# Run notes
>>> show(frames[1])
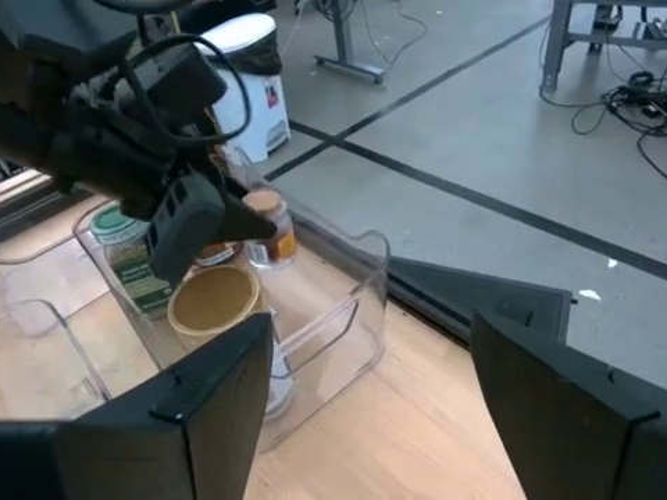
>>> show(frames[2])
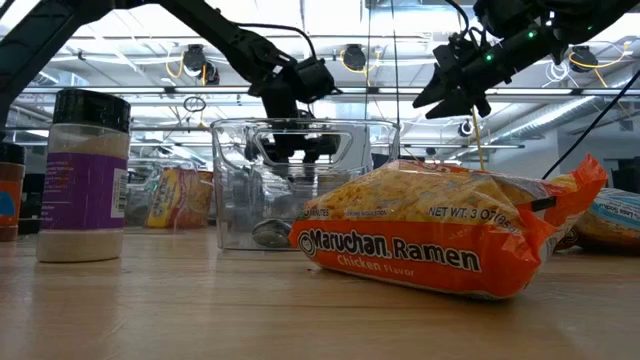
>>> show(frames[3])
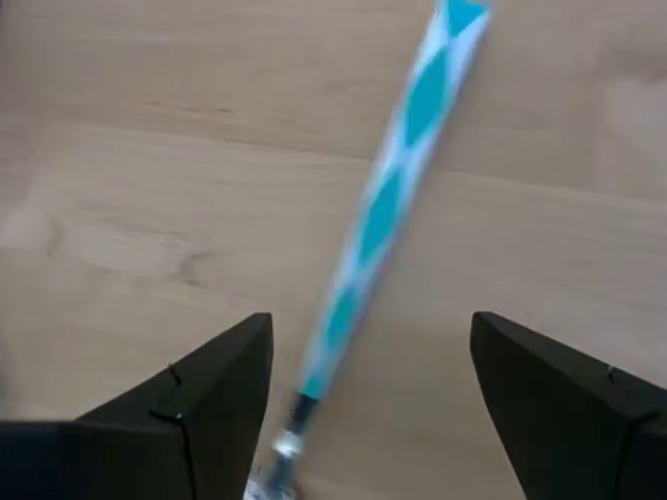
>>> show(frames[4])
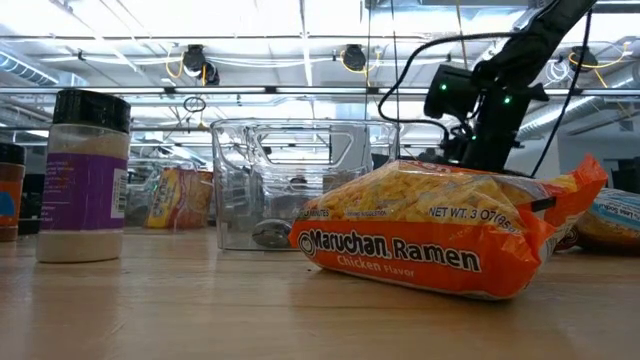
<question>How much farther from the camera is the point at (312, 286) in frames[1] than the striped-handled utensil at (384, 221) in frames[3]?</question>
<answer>0.310 metres</answer>
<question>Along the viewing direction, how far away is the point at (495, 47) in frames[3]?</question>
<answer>0.132 metres</answer>
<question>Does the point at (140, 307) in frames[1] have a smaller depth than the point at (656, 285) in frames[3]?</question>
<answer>no</answer>
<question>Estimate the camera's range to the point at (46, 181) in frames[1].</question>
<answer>0.654 metres</answer>
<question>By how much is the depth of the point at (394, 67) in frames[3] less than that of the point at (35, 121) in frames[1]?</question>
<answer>0.099 metres</answer>
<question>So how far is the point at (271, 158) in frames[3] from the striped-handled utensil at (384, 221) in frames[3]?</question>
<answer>0.041 metres</answer>
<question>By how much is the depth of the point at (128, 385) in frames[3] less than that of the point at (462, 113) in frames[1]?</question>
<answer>2.287 metres</answer>
